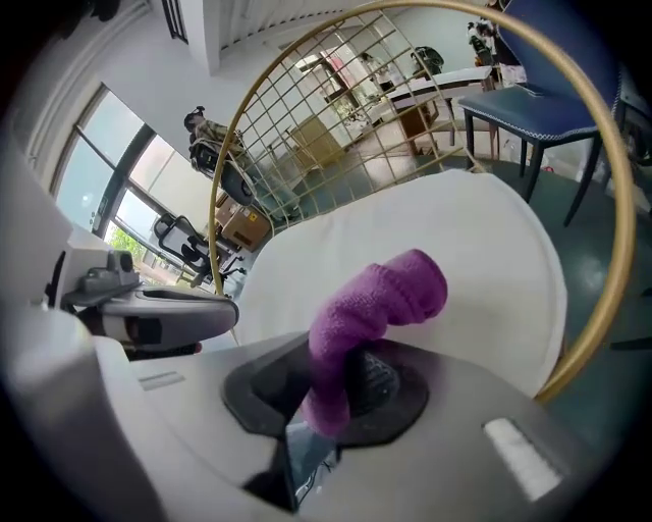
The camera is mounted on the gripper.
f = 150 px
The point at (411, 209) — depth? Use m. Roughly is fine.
0.17 meters
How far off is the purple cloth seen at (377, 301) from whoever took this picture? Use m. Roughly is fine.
0.07 meters
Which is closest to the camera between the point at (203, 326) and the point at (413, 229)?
the point at (203, 326)
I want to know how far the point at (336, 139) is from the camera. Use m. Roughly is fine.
2.49 meters
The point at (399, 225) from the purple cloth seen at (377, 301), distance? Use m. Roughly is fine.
0.13 meters
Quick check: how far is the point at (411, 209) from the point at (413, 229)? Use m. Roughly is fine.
0.03 meters
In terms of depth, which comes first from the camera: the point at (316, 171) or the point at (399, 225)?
the point at (399, 225)
